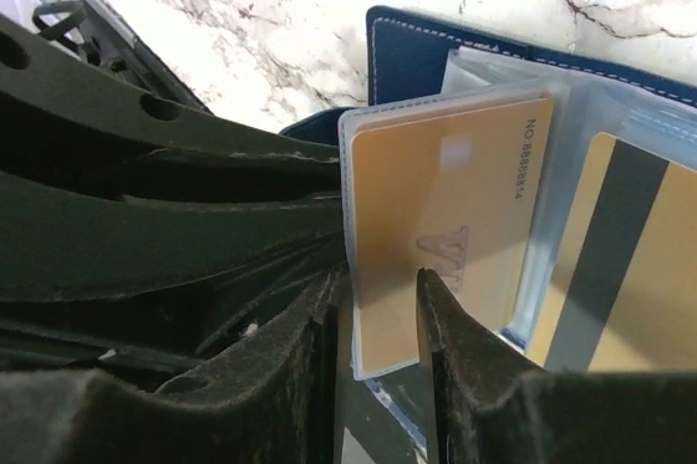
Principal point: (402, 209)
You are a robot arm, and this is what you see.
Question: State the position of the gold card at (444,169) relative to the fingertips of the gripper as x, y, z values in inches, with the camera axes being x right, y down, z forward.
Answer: (0.6, -1.1, -0.6)

